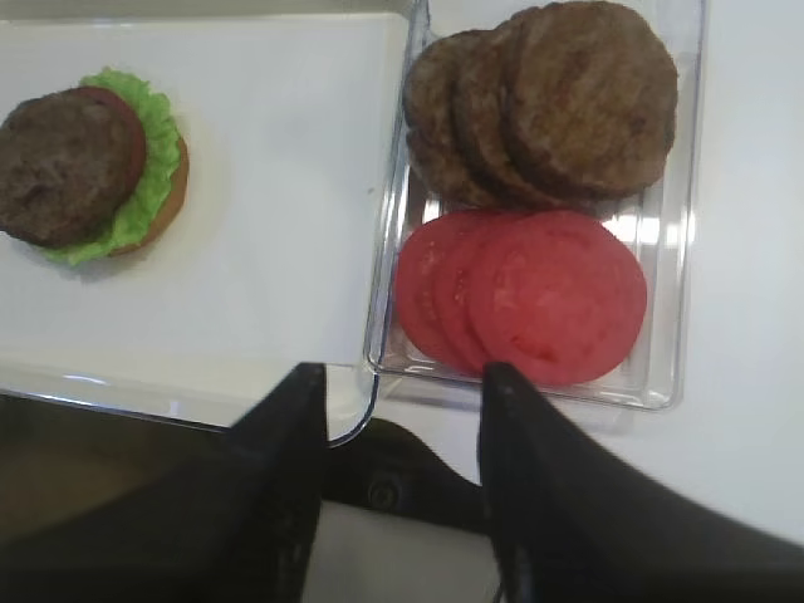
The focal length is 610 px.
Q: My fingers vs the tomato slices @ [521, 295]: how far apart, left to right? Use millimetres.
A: right 54
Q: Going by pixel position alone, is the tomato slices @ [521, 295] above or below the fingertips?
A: above
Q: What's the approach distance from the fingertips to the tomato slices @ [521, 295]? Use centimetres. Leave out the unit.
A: 15.9
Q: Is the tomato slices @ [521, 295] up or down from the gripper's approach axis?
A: down
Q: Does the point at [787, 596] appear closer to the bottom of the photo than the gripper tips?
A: yes
